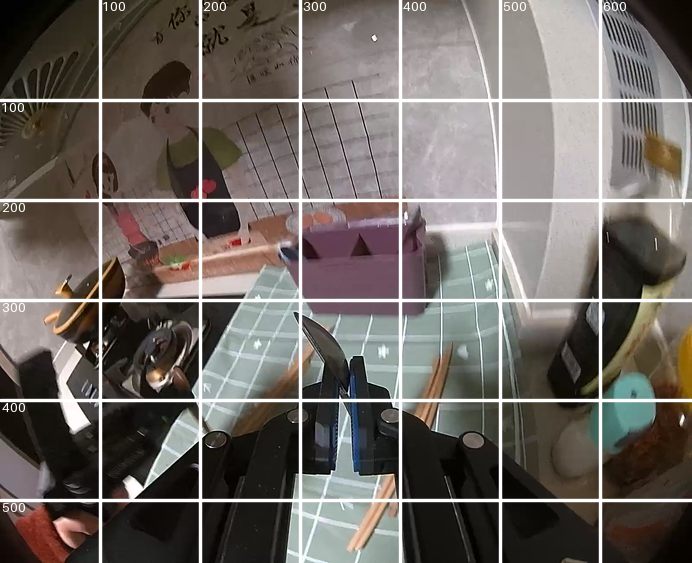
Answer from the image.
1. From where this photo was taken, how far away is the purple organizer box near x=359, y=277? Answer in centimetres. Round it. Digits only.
34
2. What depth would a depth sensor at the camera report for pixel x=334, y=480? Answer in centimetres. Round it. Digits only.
22
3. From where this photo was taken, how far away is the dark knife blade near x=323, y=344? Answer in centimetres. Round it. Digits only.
12
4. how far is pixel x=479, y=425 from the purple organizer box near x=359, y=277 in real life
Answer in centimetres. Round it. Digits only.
22
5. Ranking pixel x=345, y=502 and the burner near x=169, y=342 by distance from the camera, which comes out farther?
burner near x=169, y=342
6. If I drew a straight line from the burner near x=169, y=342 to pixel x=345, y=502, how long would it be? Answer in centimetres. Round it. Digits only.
40
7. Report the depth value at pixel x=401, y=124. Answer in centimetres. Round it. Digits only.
31
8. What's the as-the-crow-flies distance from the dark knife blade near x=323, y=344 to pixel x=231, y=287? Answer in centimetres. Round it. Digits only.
51
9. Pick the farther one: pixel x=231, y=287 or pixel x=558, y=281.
pixel x=231, y=287
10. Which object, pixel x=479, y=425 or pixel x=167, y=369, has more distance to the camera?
pixel x=167, y=369
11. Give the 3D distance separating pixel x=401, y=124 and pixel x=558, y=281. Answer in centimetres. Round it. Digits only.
28
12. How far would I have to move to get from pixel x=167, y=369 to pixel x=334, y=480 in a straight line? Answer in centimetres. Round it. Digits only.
36
